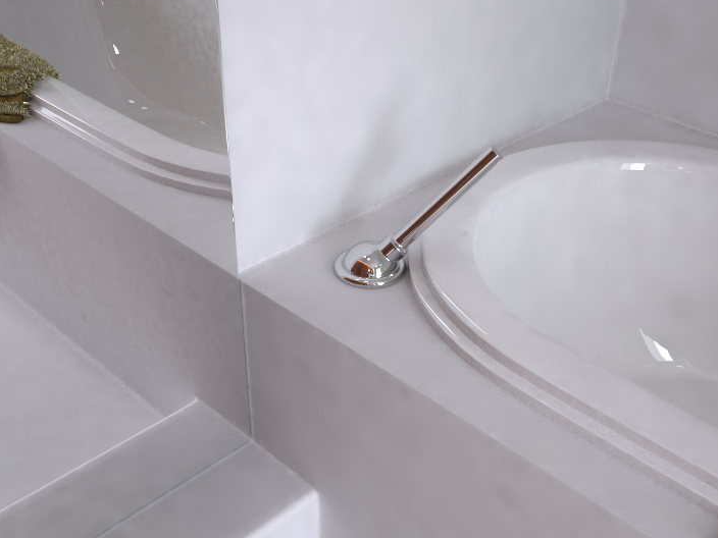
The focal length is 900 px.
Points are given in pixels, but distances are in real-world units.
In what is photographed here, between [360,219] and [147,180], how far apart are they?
45 cm

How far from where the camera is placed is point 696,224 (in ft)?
5.57

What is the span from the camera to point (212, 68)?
1.17 metres

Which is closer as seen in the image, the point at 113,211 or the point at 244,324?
the point at 113,211

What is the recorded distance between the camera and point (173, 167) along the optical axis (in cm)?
119

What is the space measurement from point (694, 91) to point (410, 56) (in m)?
0.72

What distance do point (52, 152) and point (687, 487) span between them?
0.82 meters

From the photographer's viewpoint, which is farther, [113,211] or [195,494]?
[195,494]

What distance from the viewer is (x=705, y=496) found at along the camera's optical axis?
0.98 meters

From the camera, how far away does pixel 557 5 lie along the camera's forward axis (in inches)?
67.5

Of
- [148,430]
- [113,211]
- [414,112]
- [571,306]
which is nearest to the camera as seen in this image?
[113,211]

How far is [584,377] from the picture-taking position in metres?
1.13

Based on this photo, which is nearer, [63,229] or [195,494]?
[63,229]

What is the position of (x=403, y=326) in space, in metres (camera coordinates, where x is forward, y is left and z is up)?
(1.27, -0.06, -0.08)

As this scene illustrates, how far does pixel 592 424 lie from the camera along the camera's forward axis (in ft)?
3.54

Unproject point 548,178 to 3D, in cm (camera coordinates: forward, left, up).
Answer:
(163, -34, 16)

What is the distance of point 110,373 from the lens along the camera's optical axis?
1.25 metres

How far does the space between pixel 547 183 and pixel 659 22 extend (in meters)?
0.50

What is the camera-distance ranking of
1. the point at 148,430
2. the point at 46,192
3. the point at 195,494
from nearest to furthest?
1. the point at 46,192
2. the point at 148,430
3. the point at 195,494

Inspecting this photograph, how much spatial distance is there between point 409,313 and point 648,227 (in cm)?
66

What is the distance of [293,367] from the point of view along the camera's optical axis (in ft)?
4.44

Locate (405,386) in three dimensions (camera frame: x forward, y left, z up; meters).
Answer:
(1.17, -0.06, -0.15)

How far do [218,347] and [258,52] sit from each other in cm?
45
